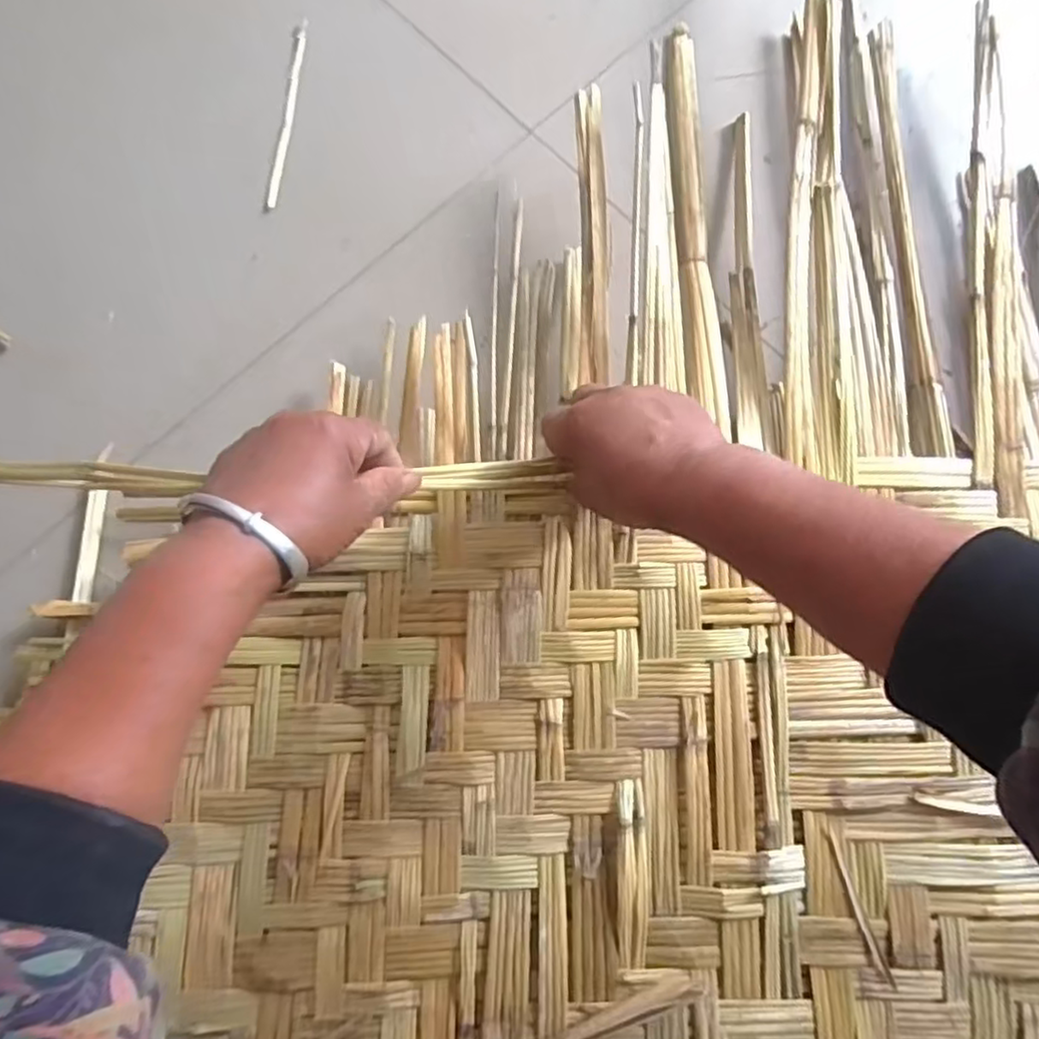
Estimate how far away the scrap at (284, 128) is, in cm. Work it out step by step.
Edge pixels: (303, 21), (270, 212)
True span ≈ 16.0 cm
Apparent span = √((303 − 270)² + (212 − 21)²) = 194 px
Focal length ≈ 660 px
Distance = focal length × true span ÷ apparent span = 660 × 16.0 ÷ 194 = 54.4 cm
